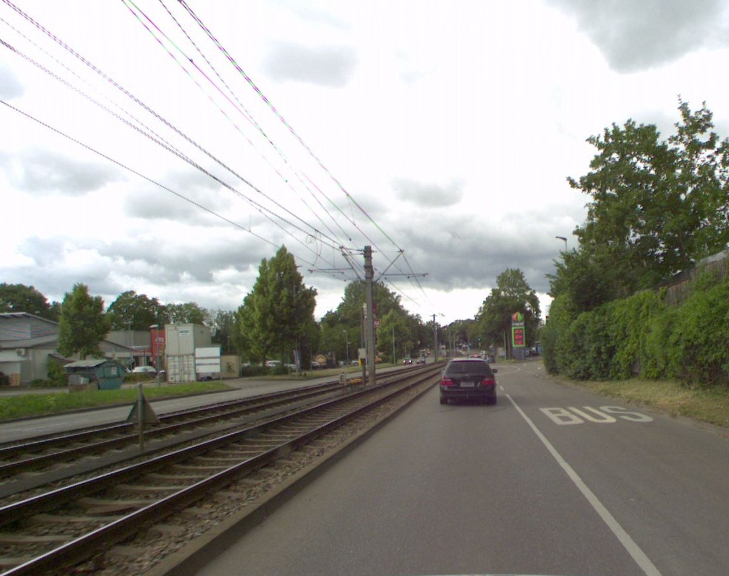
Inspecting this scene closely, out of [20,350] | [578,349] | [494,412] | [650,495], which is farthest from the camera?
[20,350]

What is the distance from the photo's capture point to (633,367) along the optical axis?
70.7ft

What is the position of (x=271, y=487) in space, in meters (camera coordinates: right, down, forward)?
(-0.98, 2.18, 6.58)

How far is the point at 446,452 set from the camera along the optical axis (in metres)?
9.00

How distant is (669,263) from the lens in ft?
82.9

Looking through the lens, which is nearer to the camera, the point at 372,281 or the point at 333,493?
the point at 333,493

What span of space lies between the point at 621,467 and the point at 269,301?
49108 mm

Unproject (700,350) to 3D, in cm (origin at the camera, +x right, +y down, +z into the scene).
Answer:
(826, 145, 1317)

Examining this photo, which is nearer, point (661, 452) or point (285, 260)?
point (661, 452)

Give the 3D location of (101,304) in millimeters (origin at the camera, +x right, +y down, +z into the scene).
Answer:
(-26541, 2106, 67506)

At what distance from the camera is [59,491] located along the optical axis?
7.72 metres

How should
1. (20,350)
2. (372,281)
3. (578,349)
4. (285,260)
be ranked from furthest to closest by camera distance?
(20,350) > (285,260) > (372,281) > (578,349)

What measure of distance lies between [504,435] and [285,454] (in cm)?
409

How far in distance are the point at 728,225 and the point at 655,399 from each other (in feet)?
35.9

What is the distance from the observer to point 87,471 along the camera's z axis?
8705 mm

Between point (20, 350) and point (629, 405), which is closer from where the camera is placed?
point (629, 405)

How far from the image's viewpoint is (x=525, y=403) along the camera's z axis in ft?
57.3

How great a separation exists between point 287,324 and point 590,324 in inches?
1392

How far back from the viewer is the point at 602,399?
693 inches

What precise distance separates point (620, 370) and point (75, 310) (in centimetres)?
5791

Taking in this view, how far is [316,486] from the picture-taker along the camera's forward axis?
6.89 metres

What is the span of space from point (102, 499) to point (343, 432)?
16.5ft

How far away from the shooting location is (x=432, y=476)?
7.31 metres
